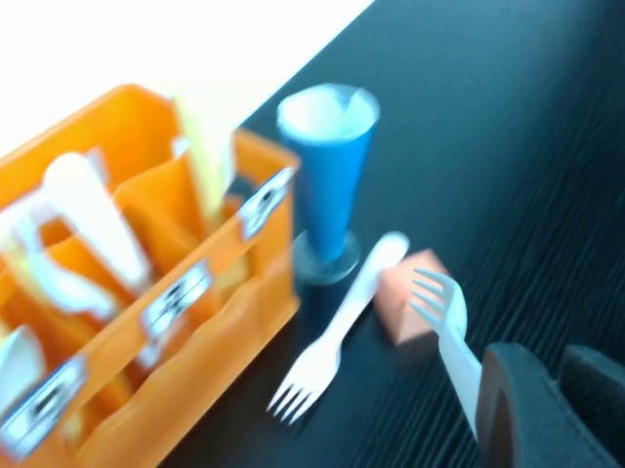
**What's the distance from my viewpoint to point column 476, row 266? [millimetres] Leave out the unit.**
498

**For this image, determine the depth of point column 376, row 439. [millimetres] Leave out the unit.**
404

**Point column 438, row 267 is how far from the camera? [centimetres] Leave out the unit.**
49.3

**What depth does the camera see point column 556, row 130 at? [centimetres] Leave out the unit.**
62.9

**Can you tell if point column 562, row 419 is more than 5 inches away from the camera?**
No

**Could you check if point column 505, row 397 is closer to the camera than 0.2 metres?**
Yes

